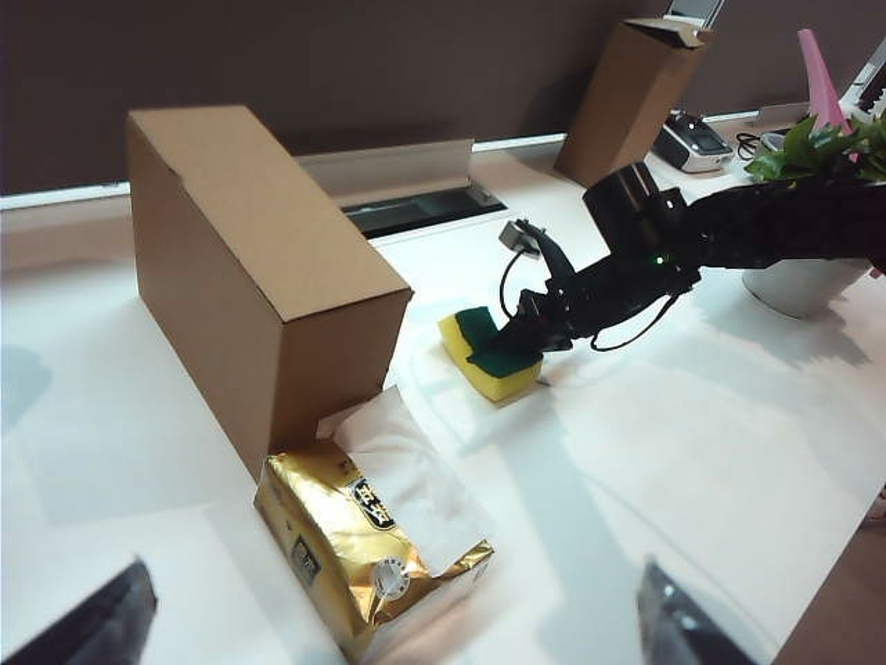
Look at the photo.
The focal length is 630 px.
Considering only the tissue pack and the sponge, is the sponge in the foreground or the background?
A) the background B) the foreground
-> A) the background
Which would a tape measure from the camera show a bigger reading for, the tissue pack or the sponge?
A) the tissue pack B) the sponge
-> B) the sponge
Reading the image line by line, starting at the top like a page of text, which of the sponge or the tissue pack comes later?
A) the tissue pack B) the sponge
-> A) the tissue pack
If the image is covered over from the top downward, is the tissue pack hidden before the sponge?
A) yes B) no
-> B) no
